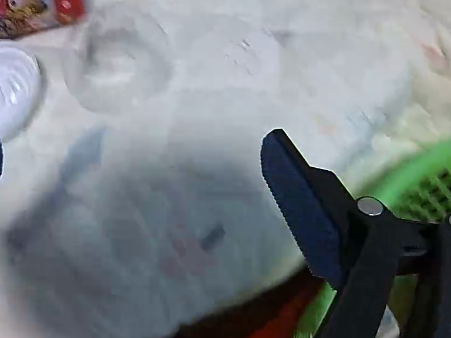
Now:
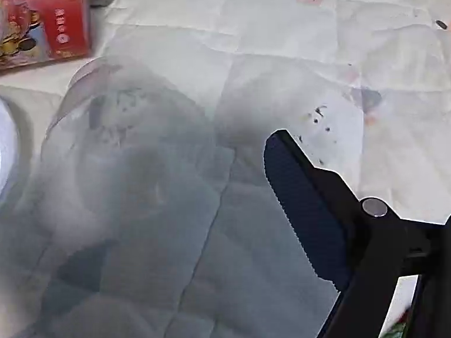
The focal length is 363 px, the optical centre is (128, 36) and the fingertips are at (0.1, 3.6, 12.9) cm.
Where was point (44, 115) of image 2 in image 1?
[53, 61]
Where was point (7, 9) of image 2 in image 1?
out of view
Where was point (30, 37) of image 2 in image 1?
[44, 4]
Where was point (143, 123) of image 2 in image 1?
[123, 59]
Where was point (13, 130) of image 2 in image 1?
[33, 67]
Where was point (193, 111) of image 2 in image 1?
[157, 49]
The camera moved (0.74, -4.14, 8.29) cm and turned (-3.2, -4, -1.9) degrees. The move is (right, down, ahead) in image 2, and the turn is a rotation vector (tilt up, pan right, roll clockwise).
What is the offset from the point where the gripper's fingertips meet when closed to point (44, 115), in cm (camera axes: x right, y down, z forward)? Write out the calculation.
In image 1: (53, 61)
Lens distortion: small
Without the rotation = (53, 61) rotated by (3.2, 4, 1.9) degrees = (79, 38)
Parallax in y = 38 - 115 = -77 px
Pixels from centre = 38 - 36 = 2 px
Depth = (focal length · move down - pixels from centre · move ahead) / parallax = (363 · (-4.14) - 2 · 8.29) / (-77) = (-1502.82 - 16.58) / (-77) = -1519.4 / (-77) = 19.7 cm
Right of the camera ≈ -4.7 cm
Down from the camera ≈ 4.5 cm
Offset = (right, down, depth) - fingertips = (-4.7, 4.5, 19.7) - (0.1, 3.6, 12.9) = (-4.8, 0.9, 6.8) cm
Between the fingers? no
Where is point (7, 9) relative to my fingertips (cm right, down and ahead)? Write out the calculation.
In image 1: out of view, so can't triangulate
Depth by eye ≈ 17.9 cm
Right of the camera ≈ -6.2 cm
Down from the camera ≈ -1.4 cm
Offset = (right, down, depth) - fingertips = (-6.2, -1.4, 17.9) - (0.1, 3.6, 12.9) = (-6.3, -5.0, 5.0) cm
Between the fingers? no
